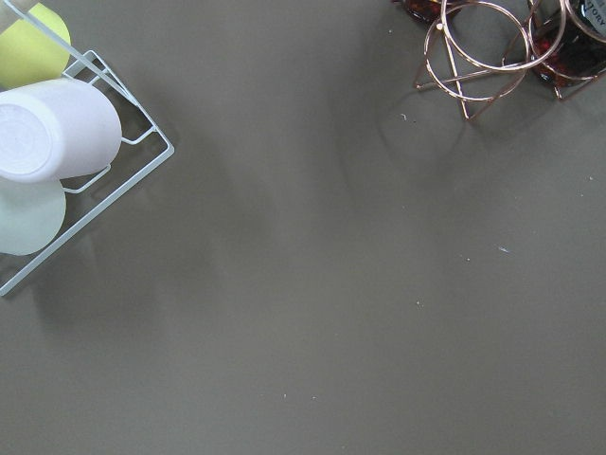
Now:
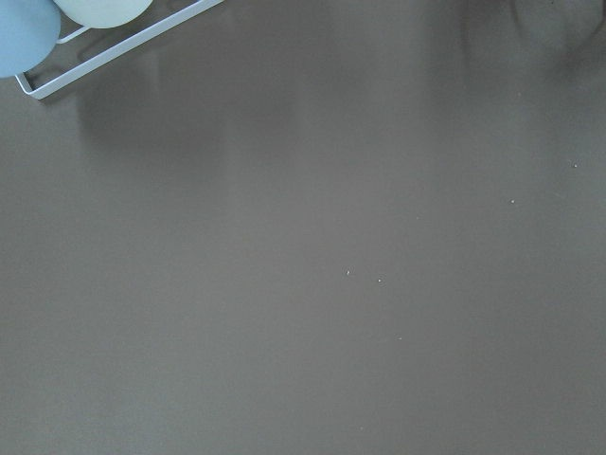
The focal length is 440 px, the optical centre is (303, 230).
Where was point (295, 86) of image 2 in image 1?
[209, 241]
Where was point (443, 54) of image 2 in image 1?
[329, 187]
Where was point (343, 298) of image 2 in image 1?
[284, 419]
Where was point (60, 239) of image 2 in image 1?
[36, 411]
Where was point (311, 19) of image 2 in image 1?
[212, 182]
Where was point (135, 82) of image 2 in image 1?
[77, 266]
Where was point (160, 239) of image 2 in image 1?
[118, 396]
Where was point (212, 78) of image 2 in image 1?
[138, 249]
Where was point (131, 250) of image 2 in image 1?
[95, 410]
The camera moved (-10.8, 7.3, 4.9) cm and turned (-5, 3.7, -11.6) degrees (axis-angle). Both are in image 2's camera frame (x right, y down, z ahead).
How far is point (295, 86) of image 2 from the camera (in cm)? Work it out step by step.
Match in image 1: (209, 241)
Lens distortion: small
With the camera's turn undone = (209, 241) rotated by (5, -3.7, 11.6) degrees = (182, 180)
Parallax in x = 182 − 295 = -113 px
Pixels from centre = 182 − 303 = -121 px
Depth = (focal length × move right − pixels from centre × move ahead) ÷ parallax = (440 × (-10.8) − (-121) × 4.9) ÷ (-113) = (-4752 − (-592.9)) ÷ (-113) = -4159.1 ÷ (-113) = 36.8 cm
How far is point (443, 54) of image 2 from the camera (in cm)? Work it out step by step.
Match in image 1: (329, 187)
Lens distortion: small
With the camera's turn undone = (329, 187) rotated by (5, -3.7, 11.6) degrees = (313, 152)
Parallax in x = 313 − 443 = -130 px
Pixels from centre = 313 − 303 = 10 px
Depth = (focal length × move right − pixels from centre × move ahead) ÷ parallax = (440 × (-10.8) − 10 × 4.9) ÷ (-130) = (-4752 − 49) ÷ (-130) = -4801 ÷ (-130) = 36.9 cm
